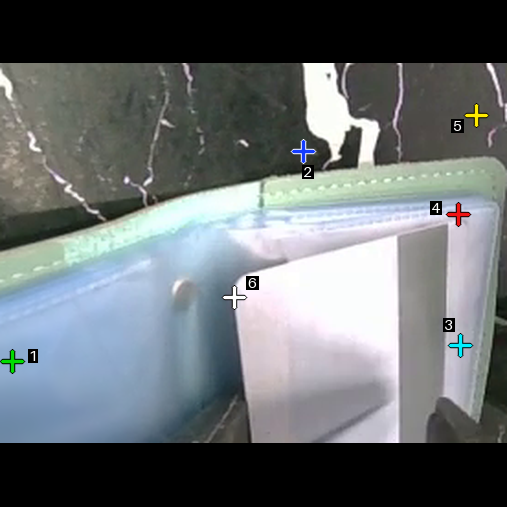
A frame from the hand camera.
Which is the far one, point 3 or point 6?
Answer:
point 3
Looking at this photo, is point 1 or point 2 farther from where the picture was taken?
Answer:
point 2
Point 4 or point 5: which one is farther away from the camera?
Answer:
point 5
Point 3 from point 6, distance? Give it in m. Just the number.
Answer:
0.060
